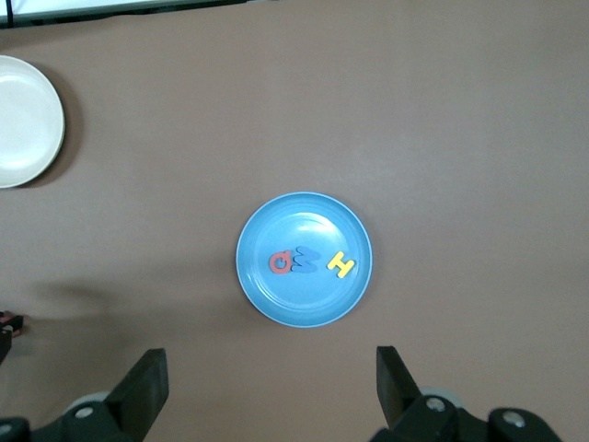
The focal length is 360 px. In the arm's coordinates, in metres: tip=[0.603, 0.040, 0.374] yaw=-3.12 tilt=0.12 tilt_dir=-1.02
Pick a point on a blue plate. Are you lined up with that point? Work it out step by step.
Blue plate: at (304, 246)
Spot straight below the gripper: (302, 259)
Error right in the picture ≈ 0.002 m
Error up in the picture ≈ 0.020 m
Picture right, in the arm's axes = (cos(yaw), sin(yaw)) = (cos(-3.12), sin(-3.12)) = (-1.000, -0.022)
Picture up, in the arm's axes = (-sin(yaw), cos(yaw)) = (0.022, -1.000)
Move = error right × picture right + error up × picture up = 0.002 × (-1.000, -0.022) + 0.020 × (0.022, -1.000) = (-0.002, -0.020) m
Goal = tip + move = (0.603, 0.040) + (-0.002, -0.020) = (0.601, 0.020) m
Distance to move = √((-0.002)² + (-0.020)²) = 0.02010 m
Lined up (within 0.02 m)? 0.02010 ≥ 0.02, so no
